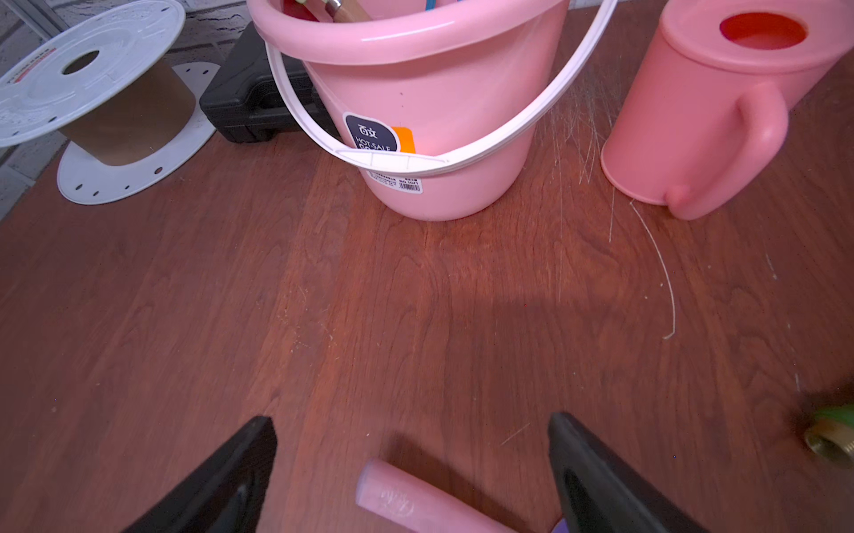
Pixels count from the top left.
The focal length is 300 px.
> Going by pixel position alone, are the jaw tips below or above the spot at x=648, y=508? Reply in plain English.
The jaw tips appear above the spot at x=648, y=508 in the shot.
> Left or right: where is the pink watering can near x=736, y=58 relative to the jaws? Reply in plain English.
To reach the pink watering can near x=736, y=58, the hand has to go right.
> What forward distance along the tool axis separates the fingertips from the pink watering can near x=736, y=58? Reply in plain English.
The forward offset of the pink watering can near x=736, y=58 from the gripper's fingertips along the tool axis is 13.2 centimetres.
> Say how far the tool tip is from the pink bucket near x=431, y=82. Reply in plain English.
The pink bucket near x=431, y=82 is located 14.8 centimetres from the end effector's fingertips.
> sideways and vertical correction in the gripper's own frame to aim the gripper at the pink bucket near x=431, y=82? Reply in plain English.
To center the pink bucket near x=431, y=82 on the tool axis, the gripper moves 0.7 centimetres to the right and 9.7 centimetres up.
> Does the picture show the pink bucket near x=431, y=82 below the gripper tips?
No.
